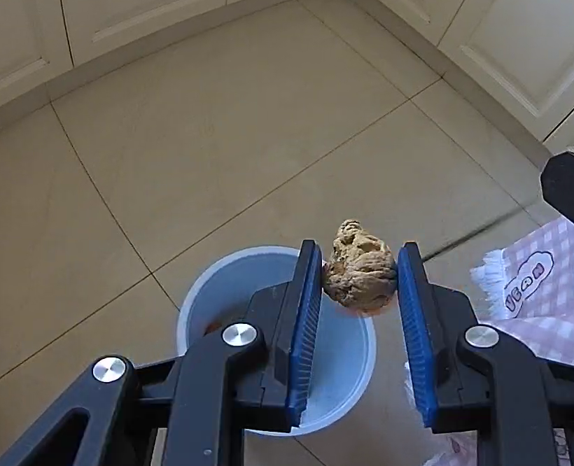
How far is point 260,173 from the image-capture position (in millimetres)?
925

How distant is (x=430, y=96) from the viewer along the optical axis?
1.123 m

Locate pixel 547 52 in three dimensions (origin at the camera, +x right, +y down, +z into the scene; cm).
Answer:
(62.9, -42.1, 84.6)

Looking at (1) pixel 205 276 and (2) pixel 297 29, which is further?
(2) pixel 297 29

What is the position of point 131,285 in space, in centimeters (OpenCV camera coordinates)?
(-29.2, 10.6, 77.7)

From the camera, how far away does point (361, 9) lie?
4.037 ft

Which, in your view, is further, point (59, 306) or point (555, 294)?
point (59, 306)

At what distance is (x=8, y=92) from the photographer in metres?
0.757

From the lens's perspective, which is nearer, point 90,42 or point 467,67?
point 90,42

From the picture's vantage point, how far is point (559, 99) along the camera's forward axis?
0.896m

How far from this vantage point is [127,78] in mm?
957

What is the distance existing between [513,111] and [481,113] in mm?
113

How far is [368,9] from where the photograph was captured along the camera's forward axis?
3.961 feet

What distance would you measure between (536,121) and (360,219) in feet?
1.870

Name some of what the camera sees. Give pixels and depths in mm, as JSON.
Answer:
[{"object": "pale blue bin", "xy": [340, 368], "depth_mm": 614}]

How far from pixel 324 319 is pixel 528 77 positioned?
0.809 m

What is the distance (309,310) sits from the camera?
0.096 metres

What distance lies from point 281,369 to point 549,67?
1096mm
